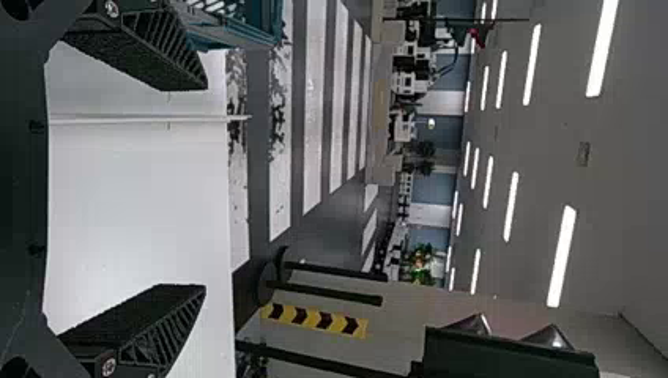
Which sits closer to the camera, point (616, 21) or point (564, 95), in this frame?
point (616, 21)
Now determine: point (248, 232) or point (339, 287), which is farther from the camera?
point (339, 287)
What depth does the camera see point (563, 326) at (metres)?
2.47
